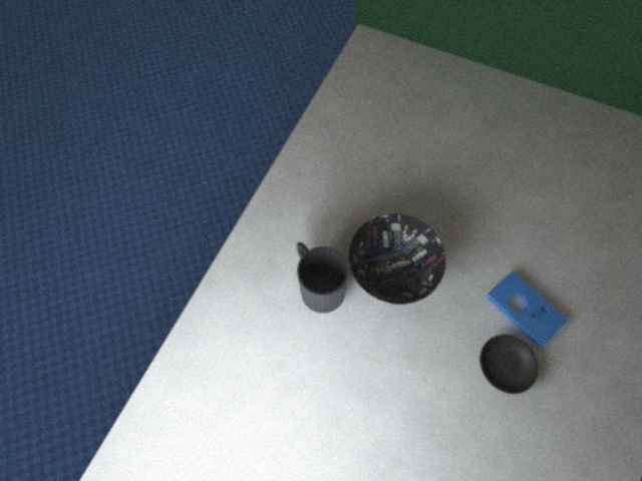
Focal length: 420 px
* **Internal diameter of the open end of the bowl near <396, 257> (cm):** 16
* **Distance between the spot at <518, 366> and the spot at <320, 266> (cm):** 37
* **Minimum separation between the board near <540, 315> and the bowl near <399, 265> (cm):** 11
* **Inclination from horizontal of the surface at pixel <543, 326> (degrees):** 0
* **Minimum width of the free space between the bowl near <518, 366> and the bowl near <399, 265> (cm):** 13
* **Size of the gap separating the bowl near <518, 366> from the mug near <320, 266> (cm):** 24
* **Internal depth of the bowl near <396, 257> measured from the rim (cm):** 7
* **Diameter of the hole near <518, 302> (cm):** 3
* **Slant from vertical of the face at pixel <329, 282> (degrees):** 90
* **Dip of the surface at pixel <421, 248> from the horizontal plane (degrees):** 65
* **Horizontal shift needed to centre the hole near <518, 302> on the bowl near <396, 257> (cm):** 22
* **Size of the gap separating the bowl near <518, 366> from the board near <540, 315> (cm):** 2
